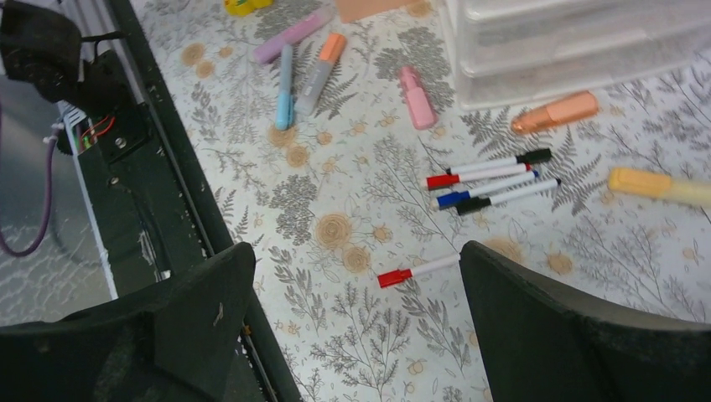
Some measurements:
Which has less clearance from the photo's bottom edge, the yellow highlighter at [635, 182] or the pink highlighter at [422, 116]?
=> the yellow highlighter
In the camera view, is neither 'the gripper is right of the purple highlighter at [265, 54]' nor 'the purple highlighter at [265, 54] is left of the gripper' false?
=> yes
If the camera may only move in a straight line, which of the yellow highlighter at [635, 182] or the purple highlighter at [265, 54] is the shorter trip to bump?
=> the yellow highlighter
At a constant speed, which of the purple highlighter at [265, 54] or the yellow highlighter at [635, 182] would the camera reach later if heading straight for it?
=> the purple highlighter
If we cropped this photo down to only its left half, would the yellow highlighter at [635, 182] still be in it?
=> no
